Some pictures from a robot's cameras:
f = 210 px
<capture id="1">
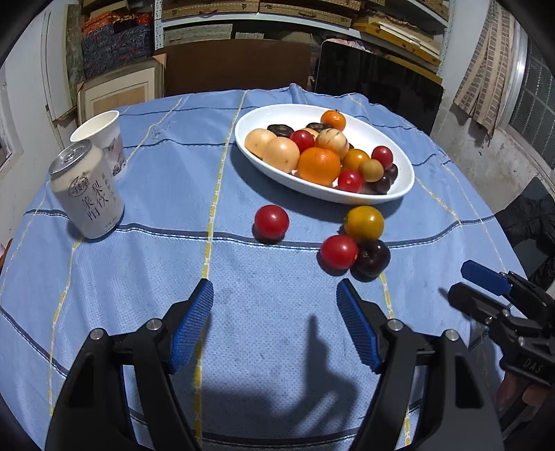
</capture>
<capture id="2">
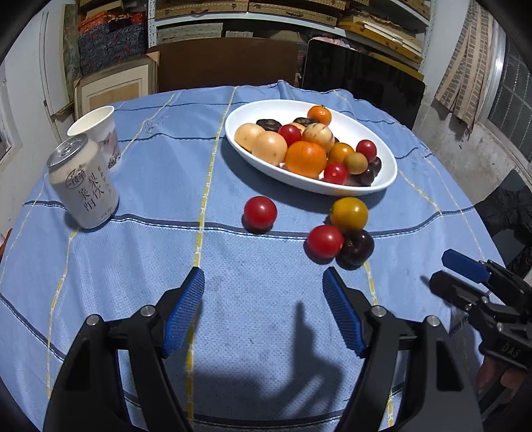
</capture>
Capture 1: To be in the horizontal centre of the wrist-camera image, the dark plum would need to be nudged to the left.
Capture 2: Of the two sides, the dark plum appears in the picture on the right.
